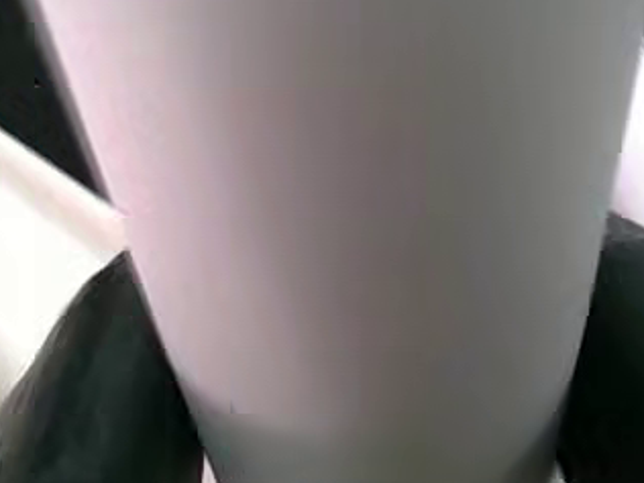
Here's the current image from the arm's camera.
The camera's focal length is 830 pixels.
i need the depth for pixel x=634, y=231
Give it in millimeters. 76 mm
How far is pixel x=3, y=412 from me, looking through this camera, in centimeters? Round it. 7 cm
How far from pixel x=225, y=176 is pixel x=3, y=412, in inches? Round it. 1 in
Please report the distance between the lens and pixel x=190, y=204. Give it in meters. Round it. 0.05 m
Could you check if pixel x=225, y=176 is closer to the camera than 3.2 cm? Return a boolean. false
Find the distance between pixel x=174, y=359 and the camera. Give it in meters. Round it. 0.07 m
